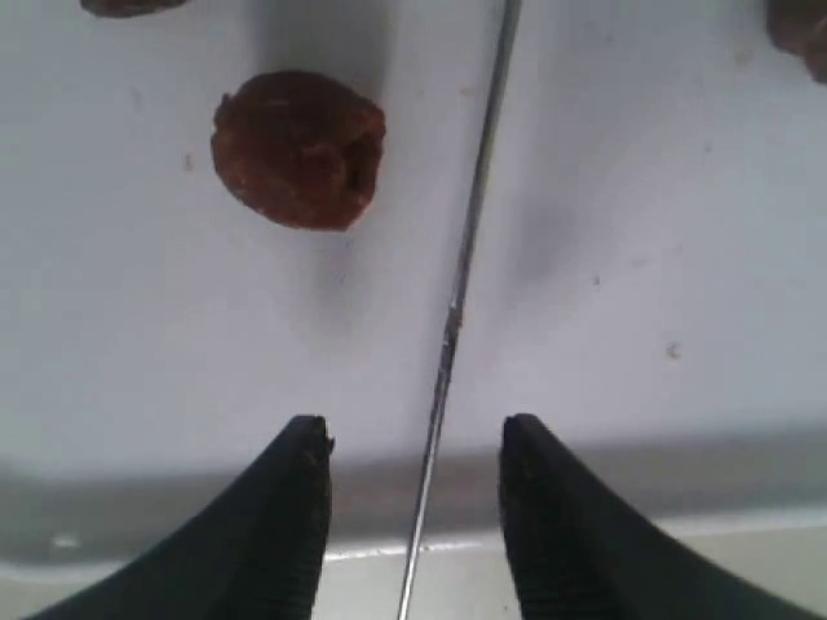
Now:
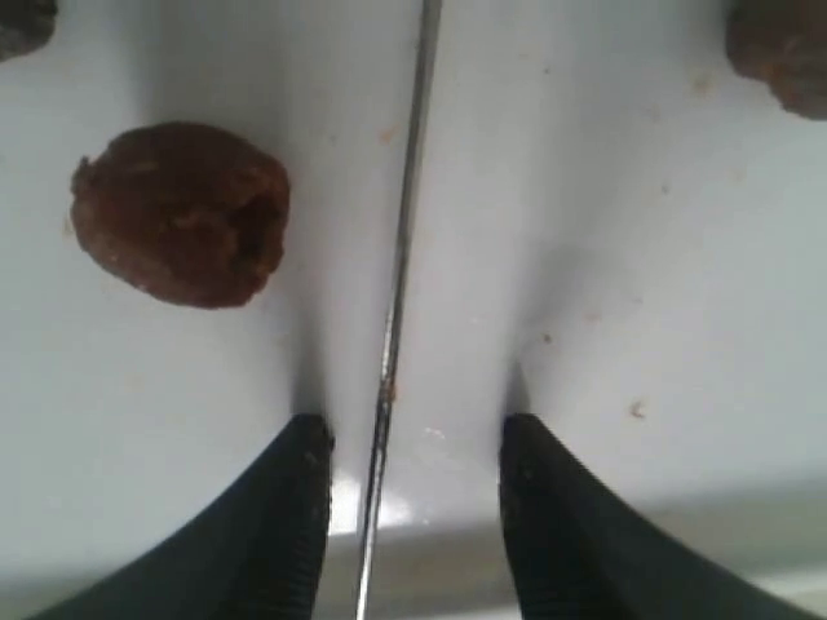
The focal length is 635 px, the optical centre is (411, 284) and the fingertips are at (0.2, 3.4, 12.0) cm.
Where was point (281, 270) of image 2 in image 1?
[372, 204]
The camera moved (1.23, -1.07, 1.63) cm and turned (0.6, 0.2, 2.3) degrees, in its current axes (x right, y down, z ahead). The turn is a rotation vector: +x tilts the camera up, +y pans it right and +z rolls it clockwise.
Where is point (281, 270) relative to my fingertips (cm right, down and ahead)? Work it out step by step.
In image 1: (372, 204)
Lens distortion: small
With the camera's turn undone = (372, 204) rotated by (-0.6, -0.2, -2.3) degrees = (367, 212)
Parallax in x = 367 − 281 = 86 px
Pixels from centre = 367 − 411 = -44 px
Depth = (focal length × move right − pixels from centre × move ahead) ÷ parallax = (635 × 1.23 − (-44) × 1.63) ÷ 86 = (781.05 − (-71.72)) ÷ 86 = 852.77 ÷ 86 = 9.9 cm
Right of the camera = (x − centre x) × depth ÷ focal length = (281 − 411) × 9.9 ÷ 635 = -2.0 cm
Down from the camera = (y − centre y) × depth ÷ focal length = (270 − 284) × 9.9 ÷ 635 = -0.2 cm
Offset = (right, down, depth) − fingertips = (-2.0, -0.2, 9.9) − (0.2, 3.4, 12.0) = (-2.2, -3.6, -2.1) cm
Between the fingers? no
